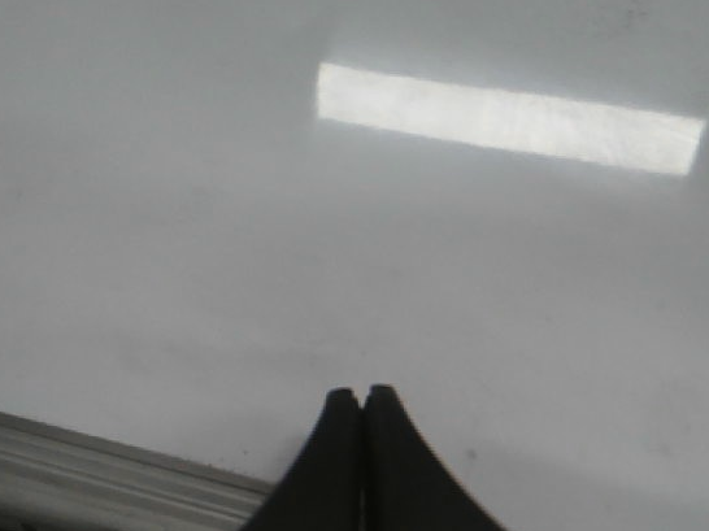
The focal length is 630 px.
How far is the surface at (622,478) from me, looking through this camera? 16.7 cm
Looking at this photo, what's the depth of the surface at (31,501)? 16.5 cm
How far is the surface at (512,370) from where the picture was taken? 17.2 cm
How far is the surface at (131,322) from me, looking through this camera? 17.1 cm
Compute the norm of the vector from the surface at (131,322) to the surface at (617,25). 16.3 cm
